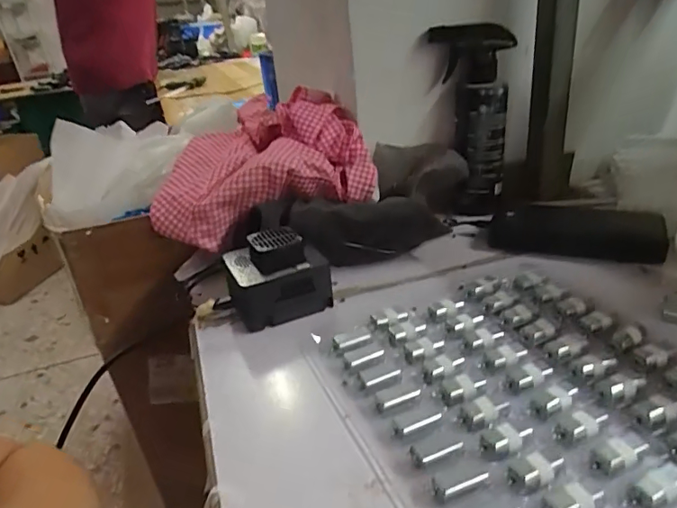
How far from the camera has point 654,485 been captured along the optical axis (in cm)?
25.5

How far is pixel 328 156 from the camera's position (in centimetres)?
53.7

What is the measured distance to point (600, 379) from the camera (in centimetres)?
32.4

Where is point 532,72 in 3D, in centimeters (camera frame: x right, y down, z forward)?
(21.7, -20.2, 57.1)

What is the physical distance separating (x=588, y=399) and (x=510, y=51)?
0.376 meters

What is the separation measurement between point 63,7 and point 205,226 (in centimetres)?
191.8

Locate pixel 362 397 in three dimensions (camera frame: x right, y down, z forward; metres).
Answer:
(0.016, 0.095, 0.338)

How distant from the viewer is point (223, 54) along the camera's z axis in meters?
2.340

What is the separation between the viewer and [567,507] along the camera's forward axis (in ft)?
0.811

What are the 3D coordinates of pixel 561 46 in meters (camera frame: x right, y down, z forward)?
(0.232, -0.216, 0.534)

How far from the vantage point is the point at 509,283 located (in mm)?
434

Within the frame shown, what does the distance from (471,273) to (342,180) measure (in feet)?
0.558

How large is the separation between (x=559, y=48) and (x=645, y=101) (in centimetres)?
26.8

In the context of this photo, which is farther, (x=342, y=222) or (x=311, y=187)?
(x=311, y=187)

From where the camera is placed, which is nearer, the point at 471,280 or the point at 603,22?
the point at 471,280

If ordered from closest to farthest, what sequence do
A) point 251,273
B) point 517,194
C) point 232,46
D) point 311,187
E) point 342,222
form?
1. point 251,273
2. point 342,222
3. point 311,187
4. point 517,194
5. point 232,46

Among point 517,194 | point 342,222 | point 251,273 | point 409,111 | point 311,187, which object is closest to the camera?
point 251,273

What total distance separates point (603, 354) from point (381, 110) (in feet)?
1.724

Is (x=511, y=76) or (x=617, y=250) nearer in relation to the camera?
(x=617, y=250)

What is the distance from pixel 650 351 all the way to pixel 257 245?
30.2 centimetres

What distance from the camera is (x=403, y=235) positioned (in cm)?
48.0

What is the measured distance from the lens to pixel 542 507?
252mm

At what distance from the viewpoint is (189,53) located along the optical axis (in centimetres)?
233.8
